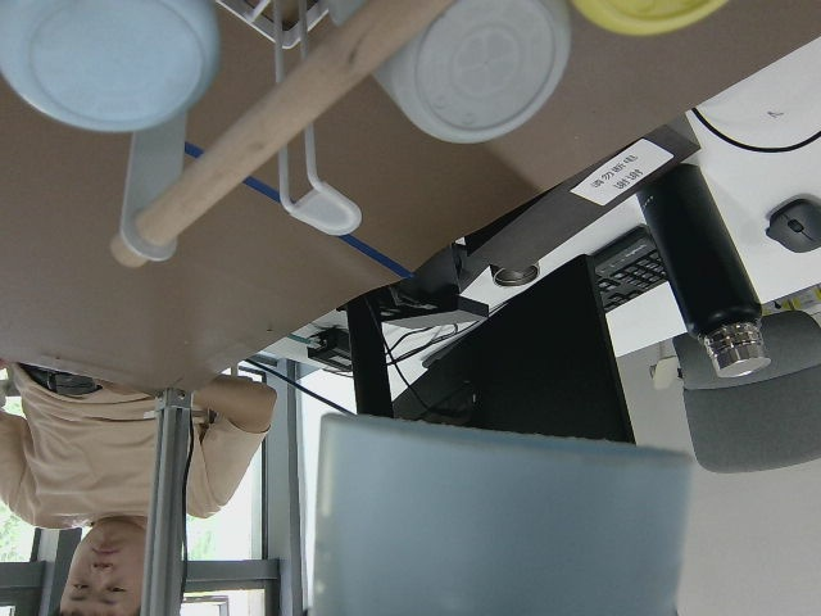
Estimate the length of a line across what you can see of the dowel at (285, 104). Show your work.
Actual span ≈ 1.3 cm
Edge pixels: (272, 88), (304, 126)
Span in pixels = sqrt((304 - 272)^2 + (126 - 88)^2) = 50 px
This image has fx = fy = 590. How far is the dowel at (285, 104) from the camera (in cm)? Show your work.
Depth = focal length * actual span / span in pixels = 590 * 1.3 / 50 = 15.3 cm
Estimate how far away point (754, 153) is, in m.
0.642
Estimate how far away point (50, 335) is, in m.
0.602
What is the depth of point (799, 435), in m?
1.694
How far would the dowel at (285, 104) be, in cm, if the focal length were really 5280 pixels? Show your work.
Depth = focal length * actual span / span in pixels = 5280 * 1.3 / 50 = 137.3 cm
